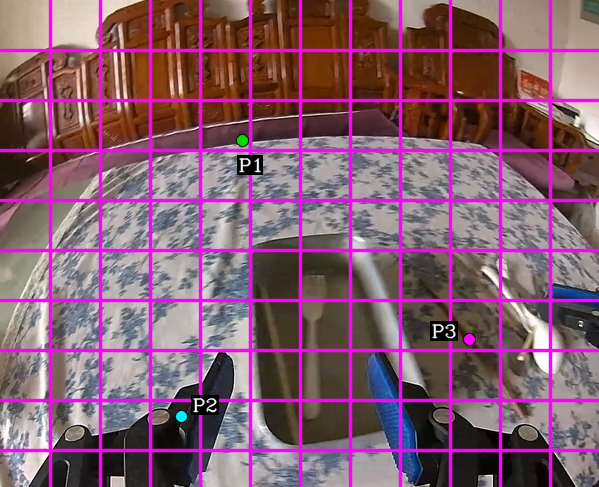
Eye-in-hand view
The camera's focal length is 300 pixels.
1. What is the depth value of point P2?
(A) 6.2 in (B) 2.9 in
(B)
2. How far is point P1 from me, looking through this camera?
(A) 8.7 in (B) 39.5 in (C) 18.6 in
(B)
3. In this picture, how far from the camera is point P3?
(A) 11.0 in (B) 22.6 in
(A)
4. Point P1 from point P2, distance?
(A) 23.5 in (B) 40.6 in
(B)
